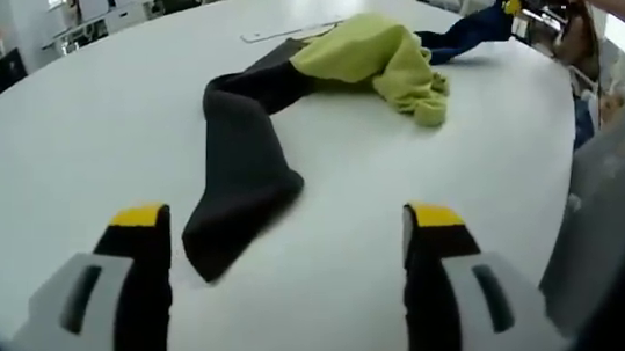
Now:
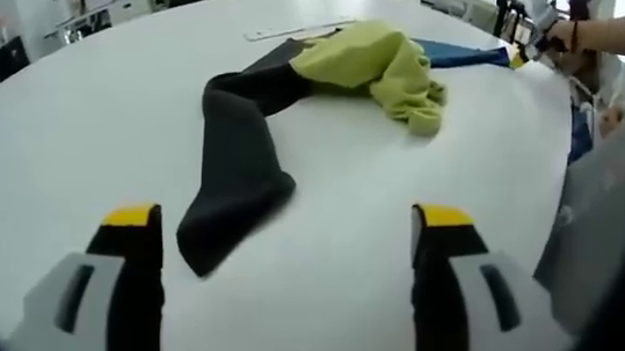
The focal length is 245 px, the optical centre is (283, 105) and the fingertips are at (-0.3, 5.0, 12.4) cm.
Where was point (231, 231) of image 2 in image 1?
[241, 231]
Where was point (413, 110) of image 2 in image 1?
[419, 102]
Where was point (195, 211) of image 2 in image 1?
[201, 213]
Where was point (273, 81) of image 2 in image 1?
[274, 79]
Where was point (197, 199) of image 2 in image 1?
[203, 201]
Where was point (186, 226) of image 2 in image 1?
[192, 228]
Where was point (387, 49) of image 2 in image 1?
[389, 42]
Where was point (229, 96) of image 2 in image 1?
[230, 97]
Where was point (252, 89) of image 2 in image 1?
[254, 89]
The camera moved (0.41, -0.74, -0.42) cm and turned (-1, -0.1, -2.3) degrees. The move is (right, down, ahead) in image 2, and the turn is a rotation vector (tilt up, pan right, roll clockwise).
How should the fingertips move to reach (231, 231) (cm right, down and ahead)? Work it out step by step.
In image 1: (241, 231)
Lens distortion: too large to triangulate
Depth by eye ≈ 16.2 cm
Right of the camera ≈ -3.9 cm
Down from the camera ≈ 9.3 cm
Offset = (right, down, depth) − fingertips = (-3.9, 9.3, 16.2) − (-0.3, 5.0, 12.4) = (-3.6, 4.3, 3.8) cm
If I closed now, would that point be between the fingertips? no
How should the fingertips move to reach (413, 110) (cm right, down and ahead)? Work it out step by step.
In image 1: (419, 102)
Lens distortion: too large to triangulate
Depth by eye ≈ 25.1 cm
Right of the camera ≈ 14.8 cm
Down from the camera ≈ 0.6 cm
Offset = (right, down, depth) − fingertips = (14.8, 0.6, 25.1) − (-0.3, 5.0, 12.4) = (15.1, -4.4, 12.7) cm
If I closed now, would that point be between the fingertips? no
